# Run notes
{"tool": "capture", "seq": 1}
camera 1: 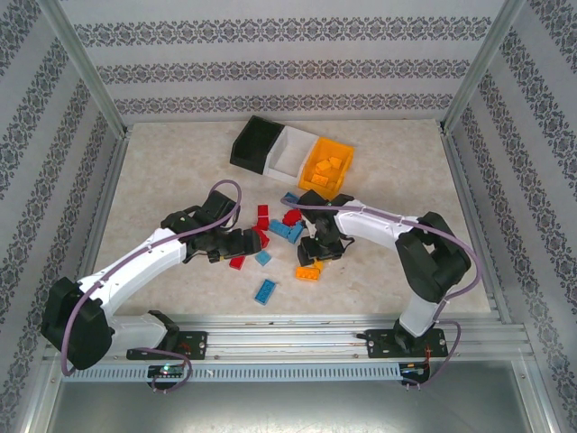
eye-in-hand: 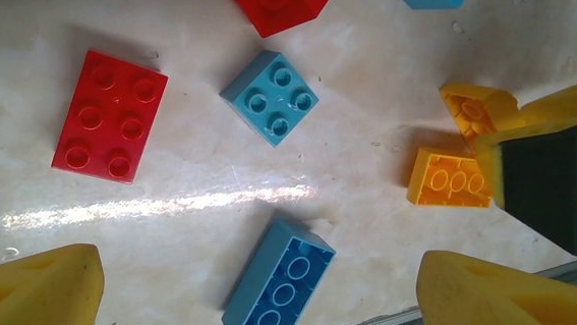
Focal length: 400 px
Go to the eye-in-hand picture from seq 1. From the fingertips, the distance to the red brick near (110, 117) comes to 9.2 cm.
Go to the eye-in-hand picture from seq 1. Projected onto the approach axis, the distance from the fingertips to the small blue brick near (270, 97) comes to 9.8 cm.
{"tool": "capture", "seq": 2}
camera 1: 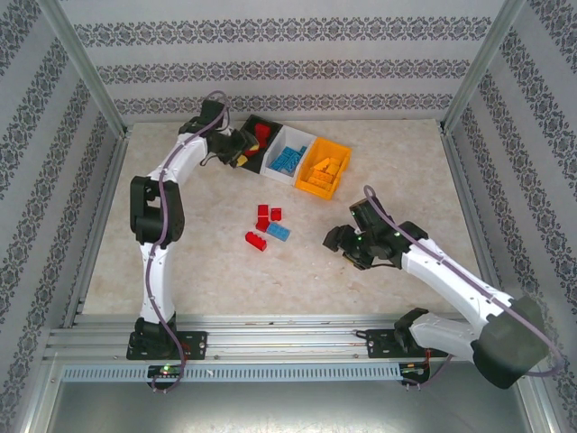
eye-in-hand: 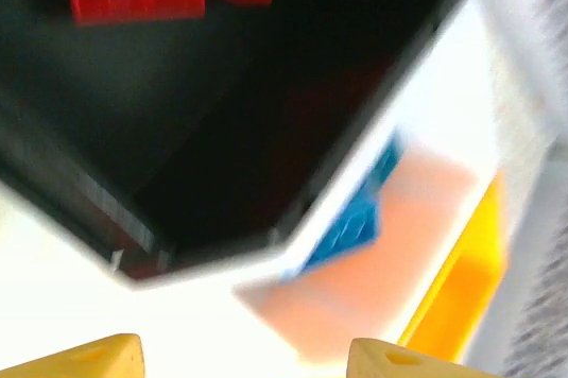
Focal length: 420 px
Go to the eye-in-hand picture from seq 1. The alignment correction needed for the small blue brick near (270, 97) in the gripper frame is 0.4 cm right and 0.2 cm up.
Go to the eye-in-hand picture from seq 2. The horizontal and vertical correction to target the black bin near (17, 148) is 6.1 cm left and 3.7 cm up.
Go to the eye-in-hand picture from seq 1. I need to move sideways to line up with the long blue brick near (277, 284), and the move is 0.9 cm right.
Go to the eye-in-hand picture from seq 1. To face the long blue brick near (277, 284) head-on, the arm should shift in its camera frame down.
